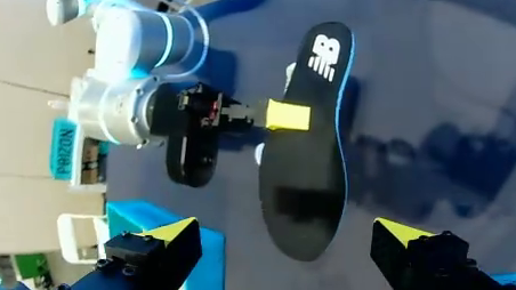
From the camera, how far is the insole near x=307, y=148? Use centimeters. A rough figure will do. That's 23 cm.
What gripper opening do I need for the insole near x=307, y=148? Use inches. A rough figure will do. 3 in, roughly.
